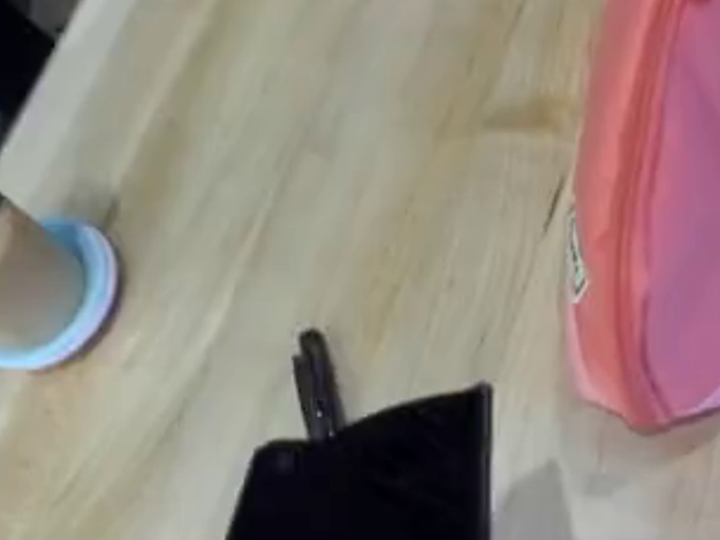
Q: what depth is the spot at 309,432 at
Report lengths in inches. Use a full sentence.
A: In camera coordinates, the spot at 309,432 has a depth of 14.5 in.
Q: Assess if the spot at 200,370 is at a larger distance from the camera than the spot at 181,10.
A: no
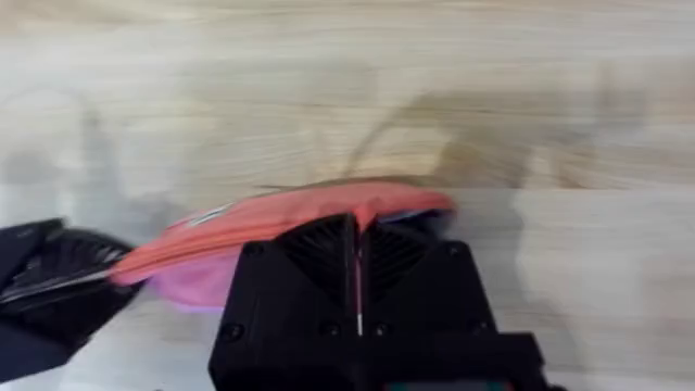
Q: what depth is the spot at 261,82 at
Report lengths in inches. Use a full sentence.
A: In camera coordinates, the spot at 261,82 has a depth of 12.6 in.
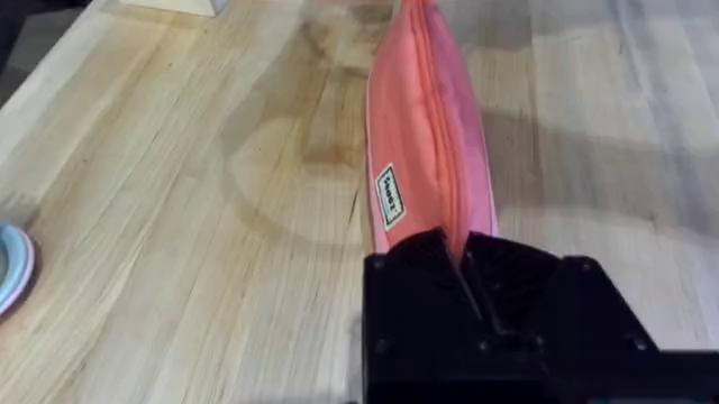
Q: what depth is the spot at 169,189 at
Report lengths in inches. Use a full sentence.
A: In camera coordinates, the spot at 169,189 has a depth of 12.0 in.
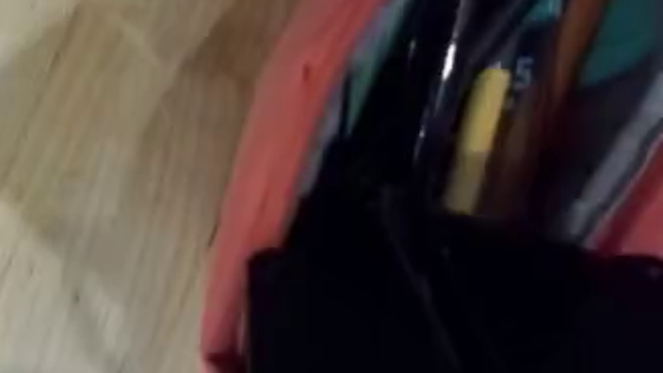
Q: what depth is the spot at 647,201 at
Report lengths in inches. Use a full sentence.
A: In camera coordinates, the spot at 647,201 has a depth of 7.2 in.
